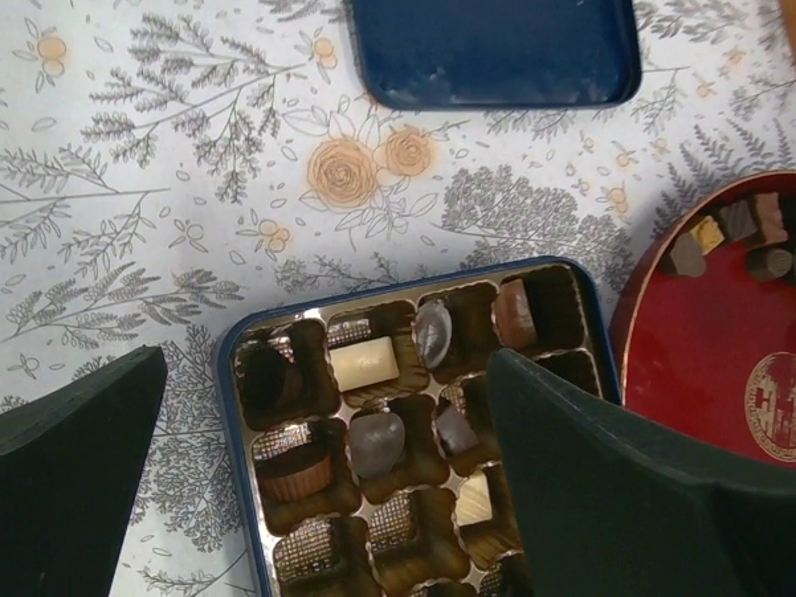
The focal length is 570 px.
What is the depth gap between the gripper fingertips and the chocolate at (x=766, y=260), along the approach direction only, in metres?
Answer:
0.162
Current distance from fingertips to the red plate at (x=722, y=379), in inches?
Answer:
12.8
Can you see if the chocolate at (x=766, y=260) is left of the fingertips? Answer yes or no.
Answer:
No.
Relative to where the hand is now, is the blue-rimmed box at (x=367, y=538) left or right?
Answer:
right
